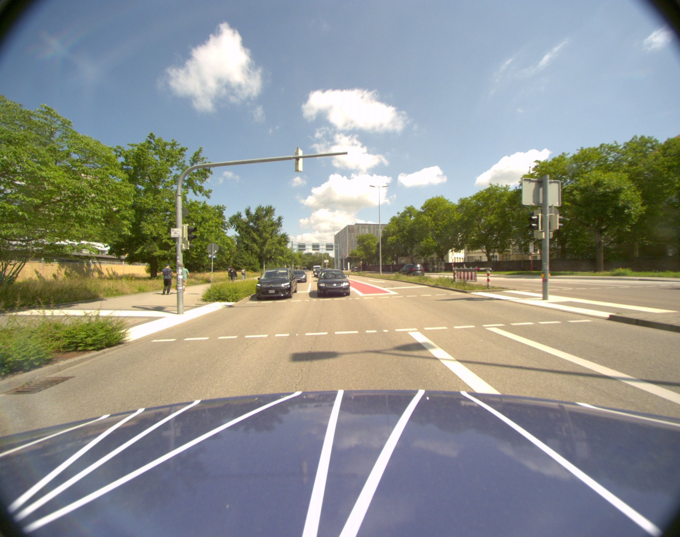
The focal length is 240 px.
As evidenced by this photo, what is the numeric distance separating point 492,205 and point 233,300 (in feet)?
168

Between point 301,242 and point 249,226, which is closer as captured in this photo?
point 301,242

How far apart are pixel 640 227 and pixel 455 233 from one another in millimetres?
22670

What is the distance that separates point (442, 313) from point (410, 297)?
431cm

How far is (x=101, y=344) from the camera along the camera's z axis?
4784 millimetres

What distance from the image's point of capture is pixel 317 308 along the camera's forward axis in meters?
9.88

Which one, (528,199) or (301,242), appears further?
(301,242)

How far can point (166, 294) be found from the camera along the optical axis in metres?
13.5

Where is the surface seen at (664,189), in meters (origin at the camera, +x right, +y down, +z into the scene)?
(43.76, -11.07, 32.31)

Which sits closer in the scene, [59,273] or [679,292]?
[679,292]

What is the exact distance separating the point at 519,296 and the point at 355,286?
37.5 ft

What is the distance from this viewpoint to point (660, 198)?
32156mm

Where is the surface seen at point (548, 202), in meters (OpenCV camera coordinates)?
(7.48, -2.49, 8.62)

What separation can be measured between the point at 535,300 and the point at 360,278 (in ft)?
76.9

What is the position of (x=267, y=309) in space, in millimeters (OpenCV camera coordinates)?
(-3142, 1622, 10121)

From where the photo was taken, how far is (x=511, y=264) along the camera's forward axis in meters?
44.8

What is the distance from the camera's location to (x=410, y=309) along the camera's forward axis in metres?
8.88

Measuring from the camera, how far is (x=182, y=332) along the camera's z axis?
22.2 ft

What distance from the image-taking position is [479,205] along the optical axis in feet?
154

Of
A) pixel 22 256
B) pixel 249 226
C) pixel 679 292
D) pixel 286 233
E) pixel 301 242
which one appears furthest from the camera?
pixel 286 233

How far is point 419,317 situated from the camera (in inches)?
302

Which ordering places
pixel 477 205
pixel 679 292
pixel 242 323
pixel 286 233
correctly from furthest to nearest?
1. pixel 286 233
2. pixel 477 205
3. pixel 679 292
4. pixel 242 323

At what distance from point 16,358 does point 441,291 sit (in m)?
14.8
